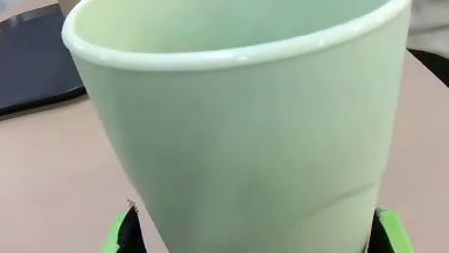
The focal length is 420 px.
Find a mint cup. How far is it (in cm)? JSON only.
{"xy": [240, 68], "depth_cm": 6.8}
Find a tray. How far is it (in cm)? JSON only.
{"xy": [18, 69], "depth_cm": 47.4}
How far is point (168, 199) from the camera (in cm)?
9.0
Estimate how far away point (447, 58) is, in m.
0.53
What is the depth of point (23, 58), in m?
0.50
